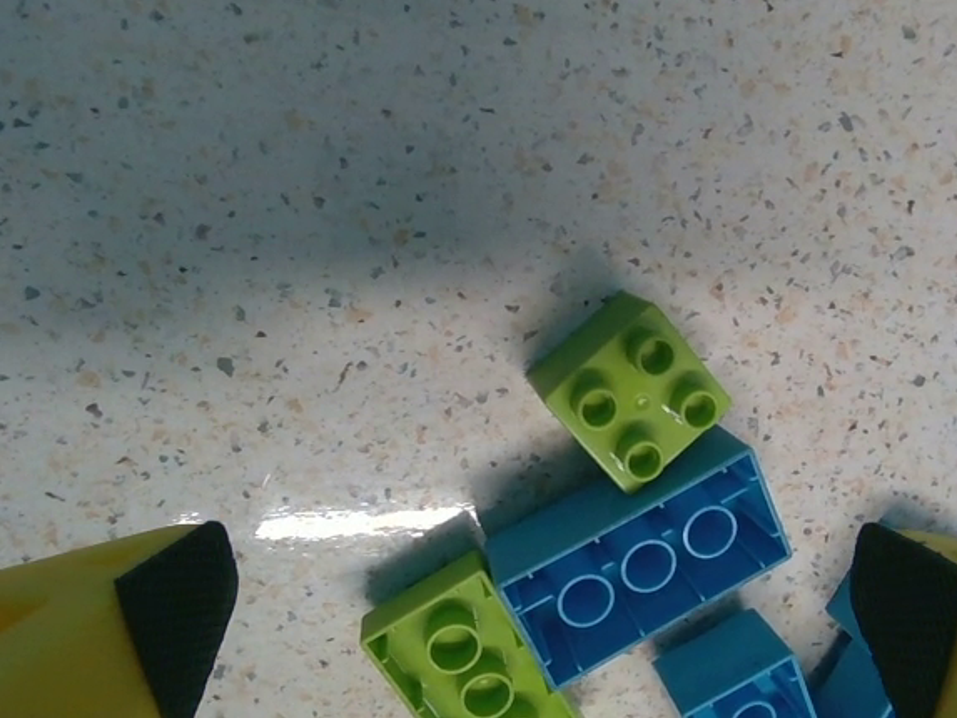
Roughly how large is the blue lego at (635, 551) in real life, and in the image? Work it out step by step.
Physical size ~ 6.3 cm
Edge pixels: (517, 617), (763, 482)
Apparent size = sqrt((763 - 517)**2 + (617 - 482)**2) = 281 px
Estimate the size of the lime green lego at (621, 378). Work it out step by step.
Physical size ~ 3.5 cm
Edge pixels: (578, 330), (683, 448)
Apparent size = sqrt((683 - 578)**2 + (448 - 330)**2) = 158 px
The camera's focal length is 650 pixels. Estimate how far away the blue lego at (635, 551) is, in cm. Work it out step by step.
Distance from the camera = focal length * physical size / apparent size = 650 * 6.3 / 281 = 14.6 cm
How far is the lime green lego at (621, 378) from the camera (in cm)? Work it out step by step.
Distance from the camera = focal length * physical size / apparent size = 650 * 3.5 / 158 = 14.4 cm
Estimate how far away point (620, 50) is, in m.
0.14
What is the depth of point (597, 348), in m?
0.14
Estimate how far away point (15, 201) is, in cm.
12.5
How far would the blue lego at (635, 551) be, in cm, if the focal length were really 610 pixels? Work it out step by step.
Distance from the camera = focal length * physical size / apparent size = 610 * 6.3 / 281 = 13.7 cm
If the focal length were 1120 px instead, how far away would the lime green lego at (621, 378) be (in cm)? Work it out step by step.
Distance from the camera = focal length * physical size / apparent size = 1120 * 3.5 / 158 = 24.8 cm
